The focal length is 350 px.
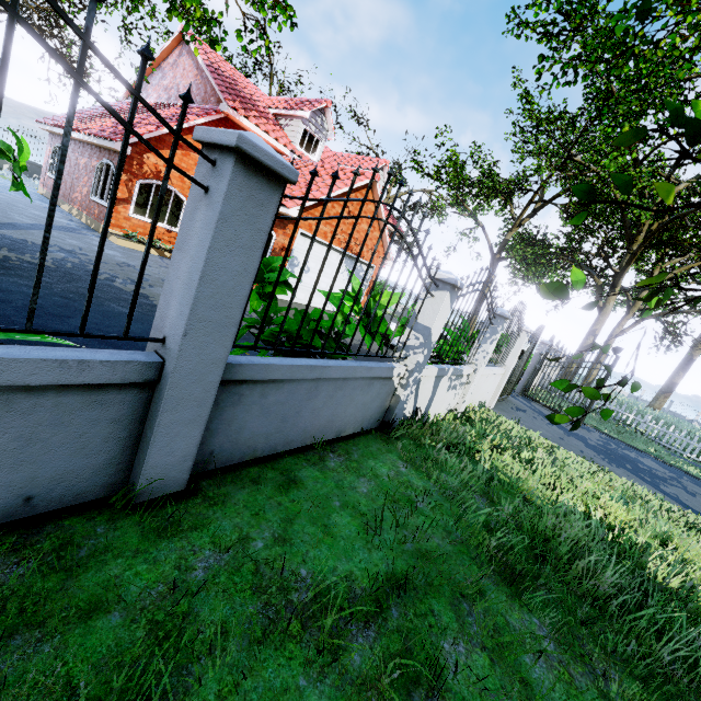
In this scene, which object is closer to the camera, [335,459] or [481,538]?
[481,538]

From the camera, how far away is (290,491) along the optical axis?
9.55 ft

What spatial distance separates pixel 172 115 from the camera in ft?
45.8

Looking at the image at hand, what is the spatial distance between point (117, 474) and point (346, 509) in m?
1.71

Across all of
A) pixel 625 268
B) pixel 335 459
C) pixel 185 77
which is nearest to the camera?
pixel 335 459

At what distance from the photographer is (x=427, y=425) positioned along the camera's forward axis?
538cm

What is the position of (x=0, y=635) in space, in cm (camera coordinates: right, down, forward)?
(-140, 114, 140)

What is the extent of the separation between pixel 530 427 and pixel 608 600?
7.79 meters

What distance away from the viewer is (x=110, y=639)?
4.99 ft

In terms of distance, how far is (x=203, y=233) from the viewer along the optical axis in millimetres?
1918

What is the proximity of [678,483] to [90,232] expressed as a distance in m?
21.2

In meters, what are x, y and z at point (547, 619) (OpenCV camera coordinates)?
(1.43, 1.96, 2.55)

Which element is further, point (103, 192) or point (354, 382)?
point (103, 192)

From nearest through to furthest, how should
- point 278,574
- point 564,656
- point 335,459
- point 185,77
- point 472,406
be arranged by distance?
point 278,574
point 564,656
point 335,459
point 472,406
point 185,77

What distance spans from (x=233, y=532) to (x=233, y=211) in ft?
6.53

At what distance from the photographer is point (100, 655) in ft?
4.78

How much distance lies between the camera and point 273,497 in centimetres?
276

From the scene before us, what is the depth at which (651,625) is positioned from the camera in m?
2.85

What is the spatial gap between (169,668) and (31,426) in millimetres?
1273

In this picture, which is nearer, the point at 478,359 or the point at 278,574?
the point at 278,574

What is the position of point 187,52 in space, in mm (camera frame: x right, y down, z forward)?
(-7563, -13878, 16297)

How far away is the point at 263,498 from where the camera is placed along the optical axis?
270 centimetres

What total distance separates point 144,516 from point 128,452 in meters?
0.40
